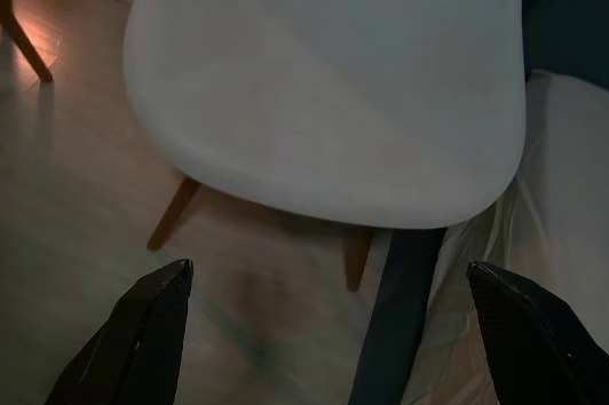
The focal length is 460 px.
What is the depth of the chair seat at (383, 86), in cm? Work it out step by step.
Actual size ≈ 46.3 cm
Edge pixels: (127, 86), (523, 86)
Size in pixels = 523 - 127 = 396 px
Depth = focal length * actual size / size in pixels = 460 * 46.3 / 396 = 53.8 cm
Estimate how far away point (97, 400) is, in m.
0.07
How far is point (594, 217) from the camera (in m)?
0.54
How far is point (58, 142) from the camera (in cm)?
88.0
